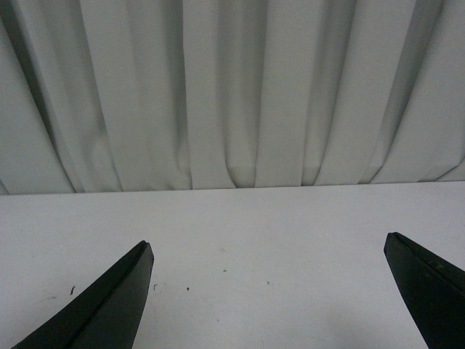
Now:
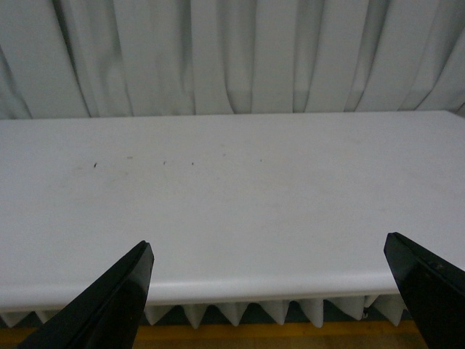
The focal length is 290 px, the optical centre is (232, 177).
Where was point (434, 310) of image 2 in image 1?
on the gripper
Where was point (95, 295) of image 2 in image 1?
on the gripper
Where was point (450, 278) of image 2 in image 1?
on the gripper
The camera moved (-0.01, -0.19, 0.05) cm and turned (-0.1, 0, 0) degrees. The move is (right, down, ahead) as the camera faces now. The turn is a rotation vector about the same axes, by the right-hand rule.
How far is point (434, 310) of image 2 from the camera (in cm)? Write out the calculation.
Match in image 1: it moves with the camera, so can't triangulate
Depth by eye ≈ 7.8 cm
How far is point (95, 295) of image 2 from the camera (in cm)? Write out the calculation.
Match in image 1: it moves with the camera, so can't triangulate
Depth by eye ≈ 7.3 cm
